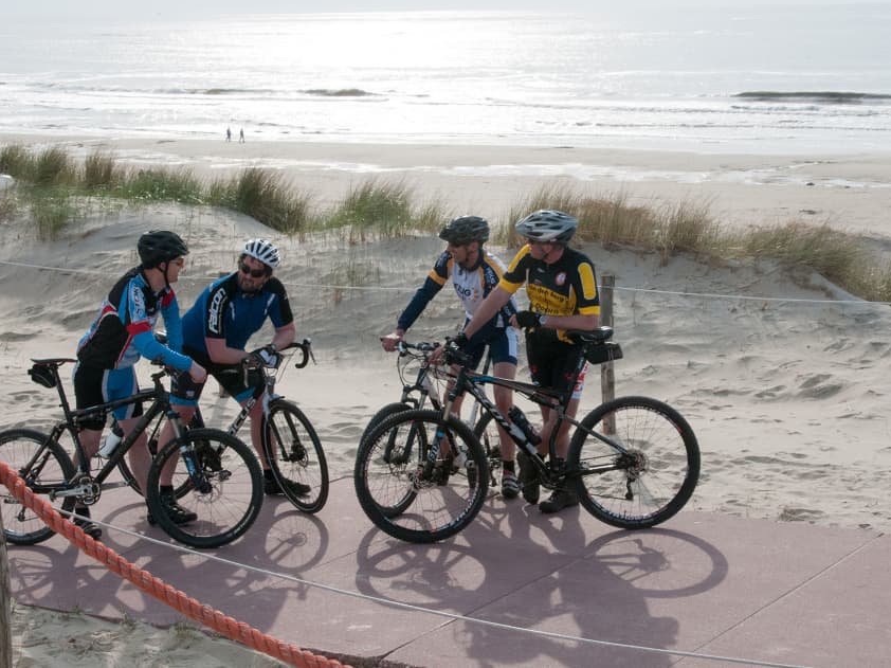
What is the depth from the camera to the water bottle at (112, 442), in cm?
605.1
